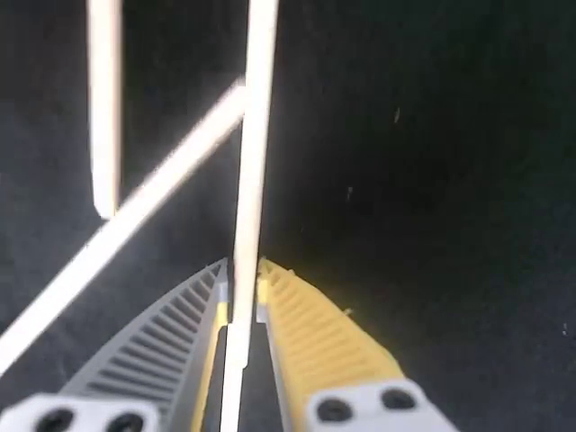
The distance from the camera to the spot at pixel column 292, row 188 is 0.12 metres.
The camera is separated from the spot at pixel column 300, row 323 by 0.10 metres.
In the real scene, the spot at pixel column 300, row 323 and the spot at pixel column 230, row 145 are separated by 0.05 metres, point to point.
Judging by eye, the spot at pixel column 98, row 214 is 0.13 metres from the camera.
